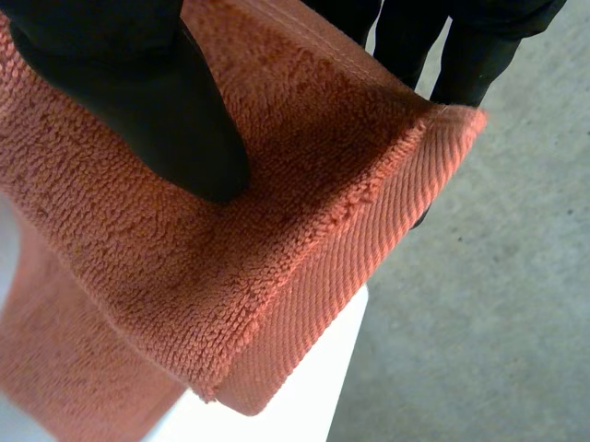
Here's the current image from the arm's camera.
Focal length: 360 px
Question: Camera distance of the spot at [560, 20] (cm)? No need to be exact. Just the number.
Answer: 54

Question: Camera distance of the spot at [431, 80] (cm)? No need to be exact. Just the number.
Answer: 63

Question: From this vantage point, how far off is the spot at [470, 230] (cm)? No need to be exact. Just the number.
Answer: 68

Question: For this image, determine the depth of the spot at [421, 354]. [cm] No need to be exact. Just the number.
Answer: 80

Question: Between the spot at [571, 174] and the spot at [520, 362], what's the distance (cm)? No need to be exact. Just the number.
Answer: 39

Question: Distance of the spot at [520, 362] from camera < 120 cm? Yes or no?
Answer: yes

